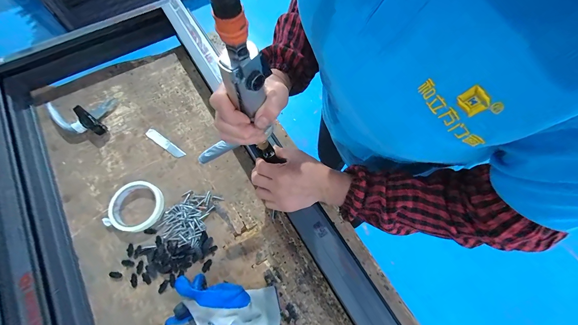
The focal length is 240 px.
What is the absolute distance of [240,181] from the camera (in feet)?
1.657

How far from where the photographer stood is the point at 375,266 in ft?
1.440

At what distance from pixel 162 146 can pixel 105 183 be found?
0.421 feet

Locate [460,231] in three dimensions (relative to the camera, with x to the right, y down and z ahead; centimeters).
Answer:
(20.9, 8.4, 29.5)

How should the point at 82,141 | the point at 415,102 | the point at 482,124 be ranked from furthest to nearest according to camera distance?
1. the point at 82,141
2. the point at 415,102
3. the point at 482,124

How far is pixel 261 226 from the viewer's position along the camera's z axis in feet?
1.536

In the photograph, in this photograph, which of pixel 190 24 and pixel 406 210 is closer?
pixel 406 210

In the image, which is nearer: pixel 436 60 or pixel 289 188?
pixel 436 60

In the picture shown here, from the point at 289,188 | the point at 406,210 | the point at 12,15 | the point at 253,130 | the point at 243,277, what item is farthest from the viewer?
the point at 12,15

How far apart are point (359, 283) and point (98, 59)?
764mm

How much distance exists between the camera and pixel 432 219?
0.307 metres

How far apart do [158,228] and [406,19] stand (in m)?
0.494

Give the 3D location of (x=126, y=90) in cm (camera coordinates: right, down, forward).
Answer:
(-39.0, -17.3, 58.2)

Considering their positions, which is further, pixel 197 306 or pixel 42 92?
pixel 42 92

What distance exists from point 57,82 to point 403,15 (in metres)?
0.743

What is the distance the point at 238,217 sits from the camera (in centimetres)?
47.4

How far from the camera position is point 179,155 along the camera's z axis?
521 millimetres

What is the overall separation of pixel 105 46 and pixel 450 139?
75.0 cm

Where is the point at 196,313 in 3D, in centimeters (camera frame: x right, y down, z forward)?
(-13.2, 21.7, 34.9)

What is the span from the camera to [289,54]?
0.342 metres

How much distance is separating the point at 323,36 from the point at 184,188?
1.263 feet

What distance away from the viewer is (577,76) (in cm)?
13.1

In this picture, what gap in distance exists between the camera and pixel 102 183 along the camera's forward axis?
492 mm
